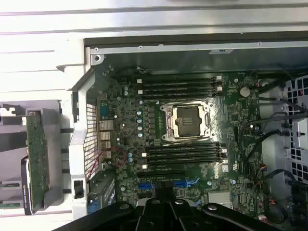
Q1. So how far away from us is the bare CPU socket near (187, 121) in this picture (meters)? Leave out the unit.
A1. 0.359

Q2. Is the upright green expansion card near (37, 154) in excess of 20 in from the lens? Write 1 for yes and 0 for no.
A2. 0

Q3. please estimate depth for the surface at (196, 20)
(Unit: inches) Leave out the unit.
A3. 15.2

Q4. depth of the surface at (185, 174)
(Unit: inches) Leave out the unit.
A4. 14.2

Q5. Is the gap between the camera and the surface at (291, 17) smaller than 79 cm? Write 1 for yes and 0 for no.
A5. 1

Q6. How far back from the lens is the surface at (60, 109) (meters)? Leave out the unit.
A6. 0.376

